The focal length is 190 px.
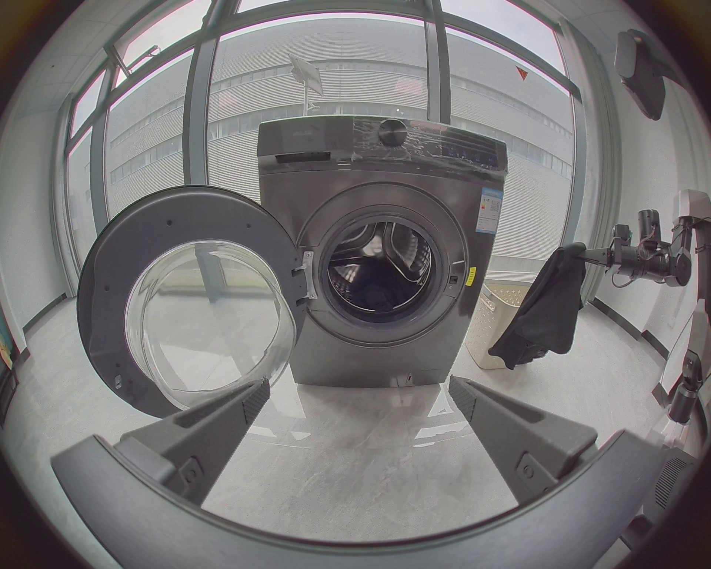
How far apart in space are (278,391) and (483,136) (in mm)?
1017

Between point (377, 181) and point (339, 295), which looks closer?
point (377, 181)

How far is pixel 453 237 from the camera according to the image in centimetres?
43.7

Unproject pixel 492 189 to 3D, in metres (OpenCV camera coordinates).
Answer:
(0.334, -0.230, 0.376)

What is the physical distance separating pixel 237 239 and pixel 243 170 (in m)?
1.105

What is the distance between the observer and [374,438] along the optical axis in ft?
1.670

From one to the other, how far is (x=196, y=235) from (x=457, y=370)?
3.227 ft

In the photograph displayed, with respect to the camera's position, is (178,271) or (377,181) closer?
(178,271)

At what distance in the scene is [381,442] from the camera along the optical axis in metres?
0.496

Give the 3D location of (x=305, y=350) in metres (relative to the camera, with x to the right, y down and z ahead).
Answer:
(-0.159, 0.215, 0.593)

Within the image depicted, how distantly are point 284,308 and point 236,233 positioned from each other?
0.154m

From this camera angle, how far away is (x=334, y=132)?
1.091 feet

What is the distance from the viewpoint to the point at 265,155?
0.345 meters

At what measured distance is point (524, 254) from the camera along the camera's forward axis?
1289 millimetres

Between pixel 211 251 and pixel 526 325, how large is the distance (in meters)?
0.617

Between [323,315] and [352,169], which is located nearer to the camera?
[352,169]

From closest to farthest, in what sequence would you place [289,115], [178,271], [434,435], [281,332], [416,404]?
[178,271]
[281,332]
[434,435]
[416,404]
[289,115]

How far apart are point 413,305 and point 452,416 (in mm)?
448

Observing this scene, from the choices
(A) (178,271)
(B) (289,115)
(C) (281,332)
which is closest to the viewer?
(A) (178,271)

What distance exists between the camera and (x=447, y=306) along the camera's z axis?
0.521 meters

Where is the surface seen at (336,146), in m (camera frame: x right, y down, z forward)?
(-0.038, -0.282, 0.342)

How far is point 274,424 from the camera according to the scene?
52.9 cm

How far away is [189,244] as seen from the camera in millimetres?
229
